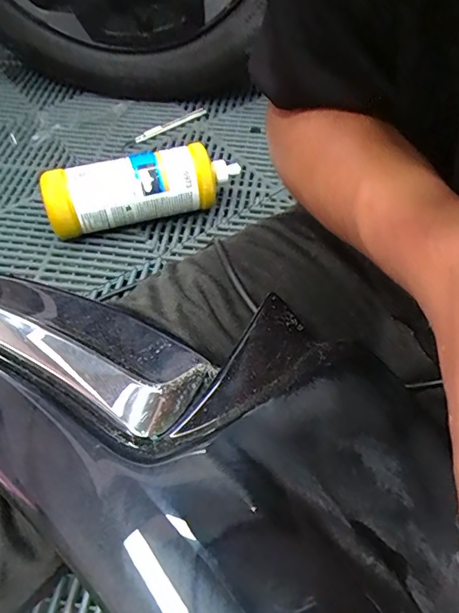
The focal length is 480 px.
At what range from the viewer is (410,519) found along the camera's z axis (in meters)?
0.26

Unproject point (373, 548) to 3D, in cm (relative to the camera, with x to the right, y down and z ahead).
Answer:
(7.1, 12.0, 23.6)

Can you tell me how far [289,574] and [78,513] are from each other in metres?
0.11

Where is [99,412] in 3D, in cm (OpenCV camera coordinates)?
(-8.0, 6.4, 29.1)

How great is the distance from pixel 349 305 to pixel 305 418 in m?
0.15

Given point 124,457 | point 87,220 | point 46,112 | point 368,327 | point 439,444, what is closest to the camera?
point 124,457

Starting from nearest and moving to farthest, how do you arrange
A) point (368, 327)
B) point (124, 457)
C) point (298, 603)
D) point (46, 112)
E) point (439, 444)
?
point (298, 603) → point (124, 457) → point (439, 444) → point (368, 327) → point (46, 112)

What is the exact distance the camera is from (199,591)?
220mm

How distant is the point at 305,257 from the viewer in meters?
0.42

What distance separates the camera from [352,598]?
0.22 meters

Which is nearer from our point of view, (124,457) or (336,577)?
(336,577)

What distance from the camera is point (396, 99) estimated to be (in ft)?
0.85

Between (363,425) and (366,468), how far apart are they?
0.03m

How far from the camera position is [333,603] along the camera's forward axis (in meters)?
0.22

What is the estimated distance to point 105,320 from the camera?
1.179 ft

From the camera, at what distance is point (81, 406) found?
0.29 meters

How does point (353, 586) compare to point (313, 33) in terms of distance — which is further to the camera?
point (313, 33)

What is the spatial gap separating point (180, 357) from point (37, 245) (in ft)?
1.19

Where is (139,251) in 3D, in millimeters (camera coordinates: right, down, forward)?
(-115, -71, 613)

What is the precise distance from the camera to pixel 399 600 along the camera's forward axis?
0.728 ft

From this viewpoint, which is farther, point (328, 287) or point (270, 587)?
point (328, 287)

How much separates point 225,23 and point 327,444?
62.6cm

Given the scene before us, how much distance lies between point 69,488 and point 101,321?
0.448ft
